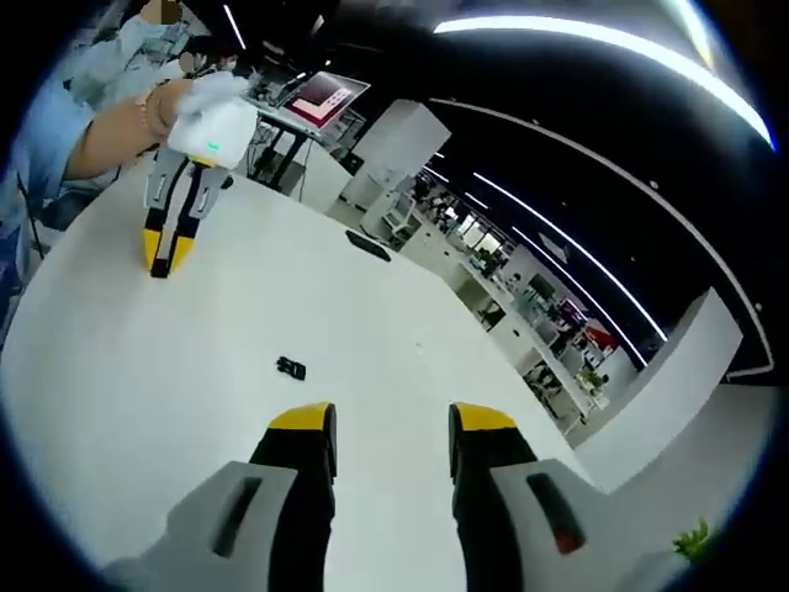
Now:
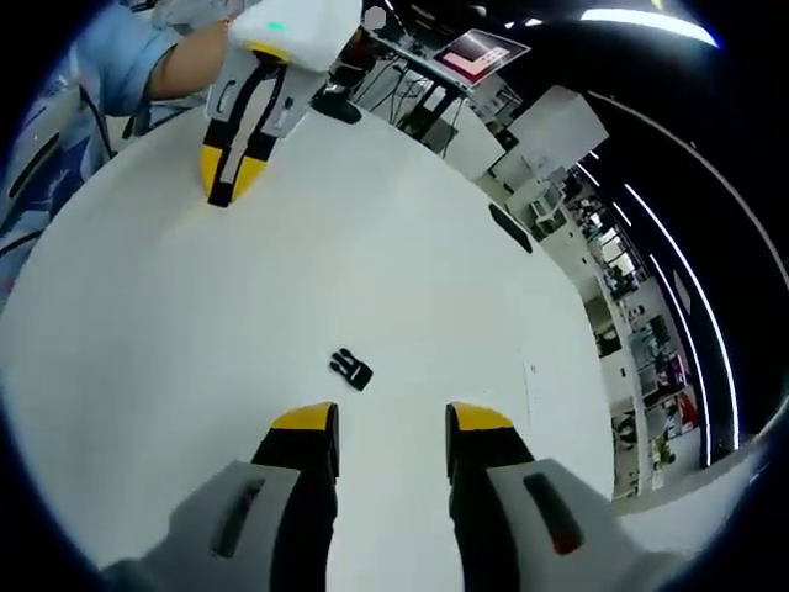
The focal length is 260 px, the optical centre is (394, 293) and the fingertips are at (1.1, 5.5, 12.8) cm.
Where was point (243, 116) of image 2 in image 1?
[170, 202]
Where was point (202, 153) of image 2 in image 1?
[145, 236]
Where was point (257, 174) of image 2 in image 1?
[188, 249]
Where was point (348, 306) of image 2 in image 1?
[273, 329]
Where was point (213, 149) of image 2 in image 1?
[153, 232]
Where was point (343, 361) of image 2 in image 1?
[285, 364]
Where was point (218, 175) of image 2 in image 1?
[156, 253]
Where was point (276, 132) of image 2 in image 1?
[199, 215]
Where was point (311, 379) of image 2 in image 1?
[263, 382]
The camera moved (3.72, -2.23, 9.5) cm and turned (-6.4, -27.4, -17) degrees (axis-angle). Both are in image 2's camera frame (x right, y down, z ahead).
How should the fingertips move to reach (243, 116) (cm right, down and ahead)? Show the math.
In image 1: (170, 202)
Lens distortion: too large to triangulate
Depth ≈ 13.7 cm
Right of the camera ≈ -11.4 cm
Down from the camera ≈ -13.4 cm
Offset = (right, down, depth) - fingertips = (-11.4, -13.4, 13.7) - (1.1, 5.5, 12.8) = (-12.5, -18.9, 0.9) cm
Between the fingers? no
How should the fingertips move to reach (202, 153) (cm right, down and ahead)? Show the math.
In image 1: (145, 236)
Lens distortion: too large to triangulate
Depth ≈ 13.9 cm
Right of the camera ≈ -15.0 cm
Down from the camera ≈ -11.0 cm
Offset = (right, down, depth) - fingertips = (-15.0, -11.0, 13.9) - (1.1, 5.5, 12.8) = (-16.1, -16.5, 1.1) cm
Between the fingers? no
